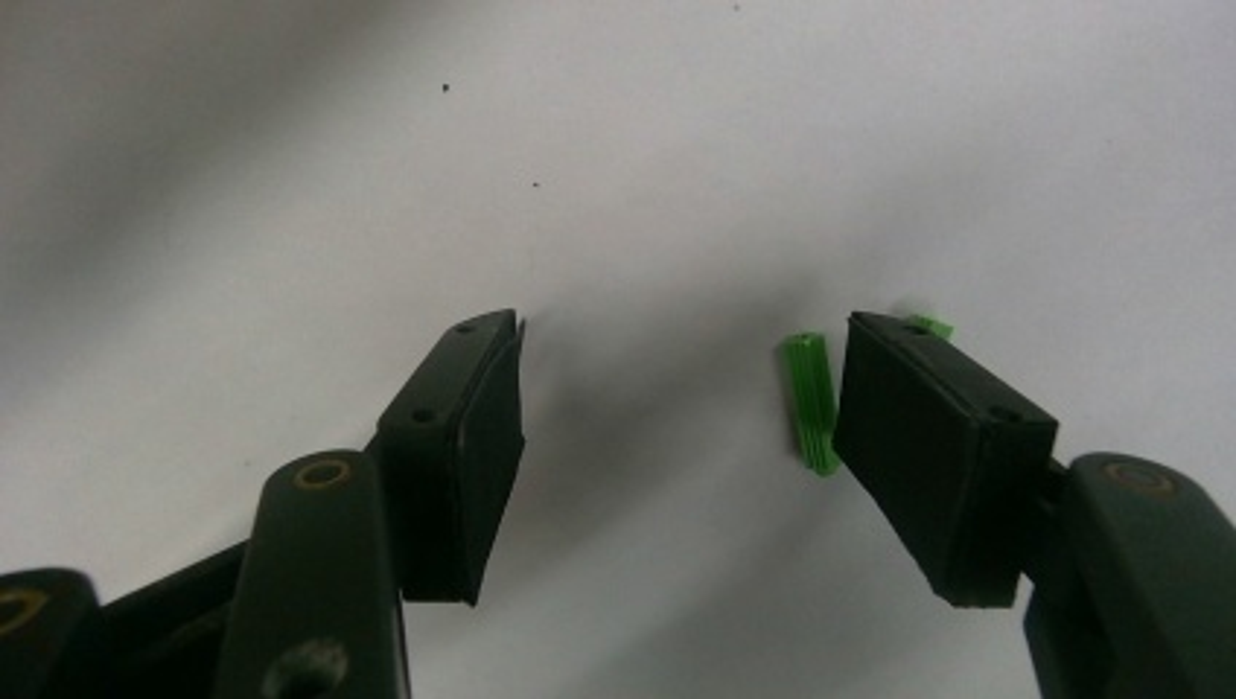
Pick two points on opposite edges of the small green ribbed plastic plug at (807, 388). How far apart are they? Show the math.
Actual span ≈ 2.6 cm
Endpoints: (800, 333), (819, 471)
Apparent span = √((819 - 800)² + (471 - 333)²) = 139 px
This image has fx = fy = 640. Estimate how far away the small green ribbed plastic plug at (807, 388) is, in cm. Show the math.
Depth = focal length × actual span / apparent span = 640 × 2.6 / 139 = 12.0 cm
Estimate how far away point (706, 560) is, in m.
0.124
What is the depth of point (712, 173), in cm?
11.0
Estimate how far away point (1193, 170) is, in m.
0.104
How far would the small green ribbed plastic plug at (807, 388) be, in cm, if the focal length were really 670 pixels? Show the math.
Depth = focal length × actual span / apparent span = 670 × 2.6 / 139 = 12.5 cm
